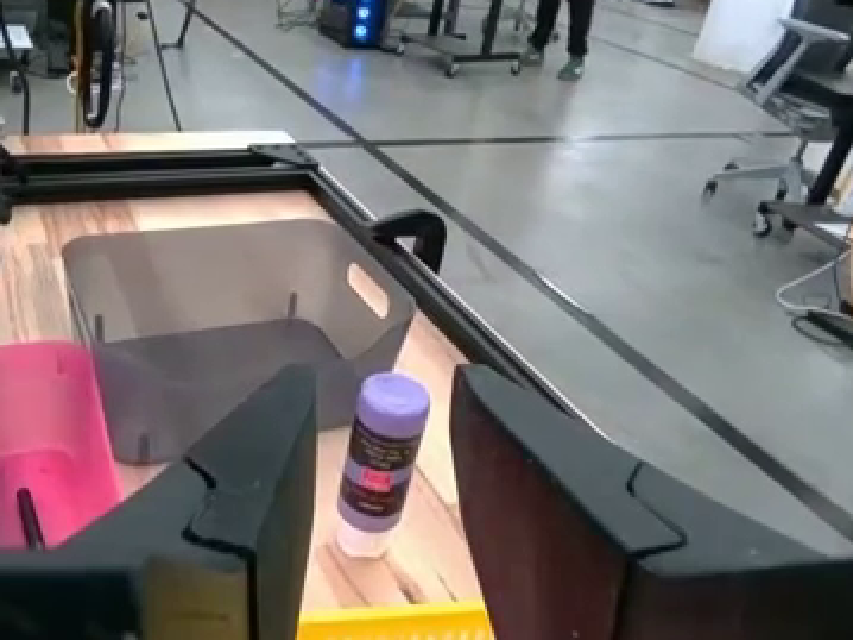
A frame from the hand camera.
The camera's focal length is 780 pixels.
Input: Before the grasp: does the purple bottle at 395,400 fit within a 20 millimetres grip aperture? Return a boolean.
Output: False
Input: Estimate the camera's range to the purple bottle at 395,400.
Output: 358 millimetres
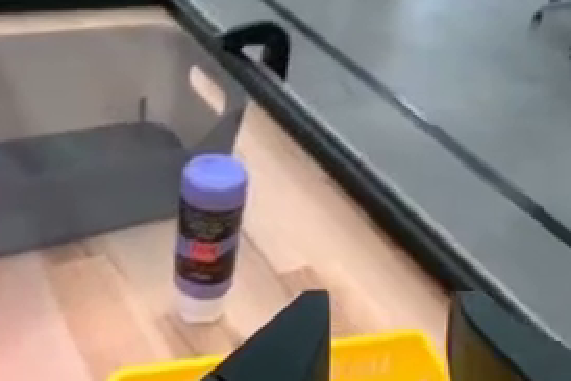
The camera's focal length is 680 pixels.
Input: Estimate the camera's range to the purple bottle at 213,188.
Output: 335 millimetres
